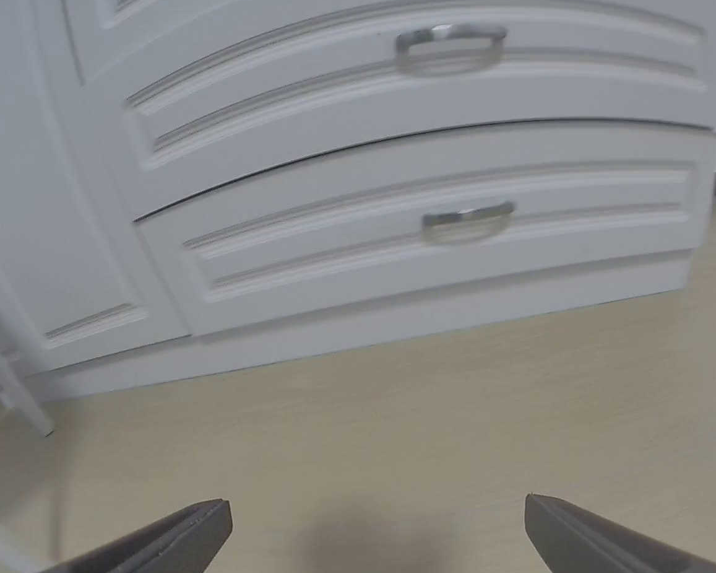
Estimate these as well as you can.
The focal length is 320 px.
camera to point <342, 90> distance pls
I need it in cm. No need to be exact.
30 centimetres

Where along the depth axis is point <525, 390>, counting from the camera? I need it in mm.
322 millimetres

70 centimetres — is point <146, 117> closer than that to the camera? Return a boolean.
True

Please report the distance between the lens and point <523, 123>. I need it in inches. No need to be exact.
12 inches

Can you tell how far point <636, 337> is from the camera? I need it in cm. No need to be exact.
34 centimetres

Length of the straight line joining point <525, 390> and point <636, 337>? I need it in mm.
197 millimetres

